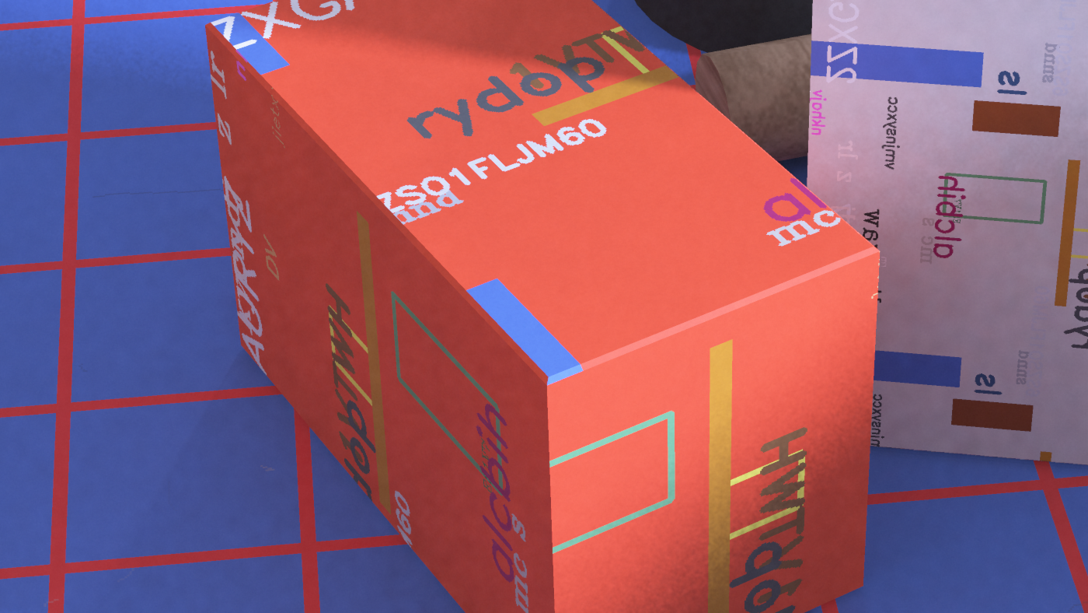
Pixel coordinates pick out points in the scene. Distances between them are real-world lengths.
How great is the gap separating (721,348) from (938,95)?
2.62 inches

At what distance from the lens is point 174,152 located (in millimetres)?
668

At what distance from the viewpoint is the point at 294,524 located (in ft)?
1.88

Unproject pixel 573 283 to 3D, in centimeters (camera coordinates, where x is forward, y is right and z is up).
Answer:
(50.3, 0.5, 0.4)

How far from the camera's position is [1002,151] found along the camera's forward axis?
1.767 ft

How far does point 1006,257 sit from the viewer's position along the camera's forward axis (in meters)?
0.55

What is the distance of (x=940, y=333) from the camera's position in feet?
1.85

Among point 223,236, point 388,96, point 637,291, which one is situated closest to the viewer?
point 637,291

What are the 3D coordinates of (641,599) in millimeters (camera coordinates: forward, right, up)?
(525, 16, -49)

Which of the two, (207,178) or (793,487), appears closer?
(793,487)

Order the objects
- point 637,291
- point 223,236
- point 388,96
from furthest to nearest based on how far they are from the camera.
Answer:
1. point 223,236
2. point 388,96
3. point 637,291

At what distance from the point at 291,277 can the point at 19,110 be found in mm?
133

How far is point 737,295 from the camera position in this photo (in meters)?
0.50

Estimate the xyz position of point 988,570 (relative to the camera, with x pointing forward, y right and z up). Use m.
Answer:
(0.559, 0.080, -0.047)

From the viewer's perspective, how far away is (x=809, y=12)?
67.5 cm

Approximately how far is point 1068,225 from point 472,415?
0.370ft

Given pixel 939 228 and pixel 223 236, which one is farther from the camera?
pixel 223 236

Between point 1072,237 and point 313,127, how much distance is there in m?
0.14

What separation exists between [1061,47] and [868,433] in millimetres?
73

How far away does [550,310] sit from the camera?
0.50m

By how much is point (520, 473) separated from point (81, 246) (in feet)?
0.55

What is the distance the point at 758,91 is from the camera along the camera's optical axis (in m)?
0.64
